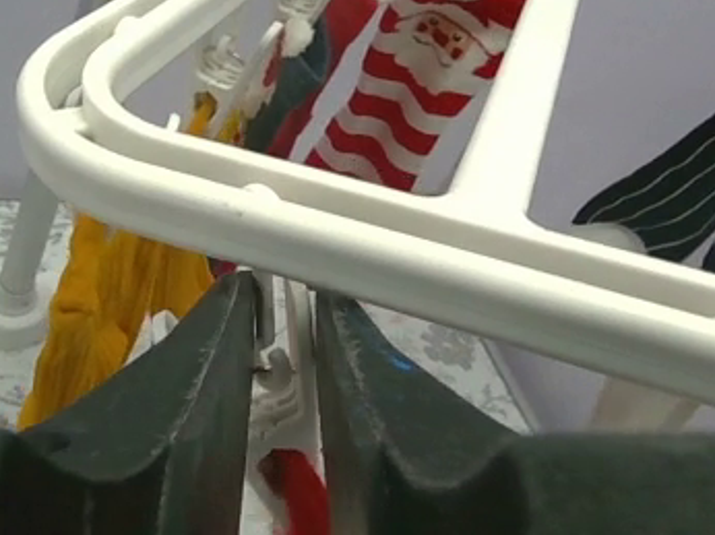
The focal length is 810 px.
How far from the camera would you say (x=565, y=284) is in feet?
0.41

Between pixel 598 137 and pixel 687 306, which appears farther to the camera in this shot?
pixel 598 137

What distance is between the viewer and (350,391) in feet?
0.31

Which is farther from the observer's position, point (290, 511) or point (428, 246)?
point (290, 511)

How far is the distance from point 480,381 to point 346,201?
2.030 ft

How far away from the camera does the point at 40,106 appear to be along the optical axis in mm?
141

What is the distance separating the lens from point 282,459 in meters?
0.15

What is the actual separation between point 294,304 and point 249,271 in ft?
0.03

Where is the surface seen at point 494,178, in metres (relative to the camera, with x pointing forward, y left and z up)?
(0.144, -0.024, 0.016)

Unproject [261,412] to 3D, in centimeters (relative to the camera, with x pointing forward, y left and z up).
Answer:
(15.0, 1.8, -2.6)

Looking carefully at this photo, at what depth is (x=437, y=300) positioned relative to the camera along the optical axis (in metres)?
0.13

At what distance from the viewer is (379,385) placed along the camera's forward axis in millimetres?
95

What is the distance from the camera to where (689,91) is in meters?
0.64

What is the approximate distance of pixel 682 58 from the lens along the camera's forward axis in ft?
2.11

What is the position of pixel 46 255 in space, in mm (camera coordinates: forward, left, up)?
(627, 247, 9)

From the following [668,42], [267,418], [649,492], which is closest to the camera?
[649,492]

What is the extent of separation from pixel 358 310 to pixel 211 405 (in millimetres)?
40

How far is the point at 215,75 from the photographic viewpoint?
0.21m

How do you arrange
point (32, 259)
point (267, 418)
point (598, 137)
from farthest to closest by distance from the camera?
1. point (598, 137)
2. point (32, 259)
3. point (267, 418)

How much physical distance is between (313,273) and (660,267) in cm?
5.3

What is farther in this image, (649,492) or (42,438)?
(42,438)

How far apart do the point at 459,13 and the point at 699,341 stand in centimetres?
21.6
